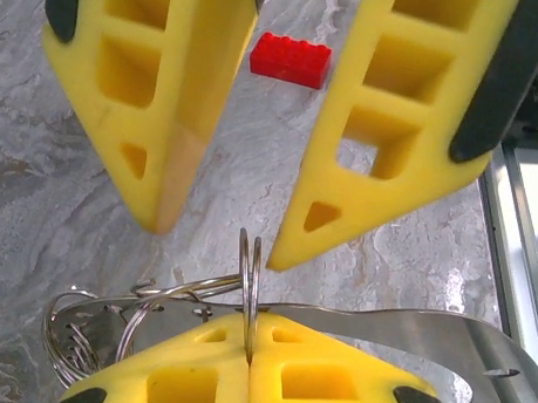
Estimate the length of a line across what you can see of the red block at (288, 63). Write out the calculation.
True span ≈ 3.7 cm
Edge pixels: (284, 80), (295, 38)
Apparent span = sqrt((295 - 284)^2 + (80 - 38)^2) = 43 px
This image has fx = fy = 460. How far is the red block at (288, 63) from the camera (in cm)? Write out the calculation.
Depth = focal length * true span / apparent span = 460 * 3.7 / 43 = 39.6 cm
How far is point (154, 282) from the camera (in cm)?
29.5
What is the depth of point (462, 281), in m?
0.285
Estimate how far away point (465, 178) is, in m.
0.069
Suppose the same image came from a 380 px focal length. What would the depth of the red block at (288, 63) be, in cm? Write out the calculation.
Depth = focal length * true span / apparent span = 380 * 3.7 / 43 = 32.7 cm
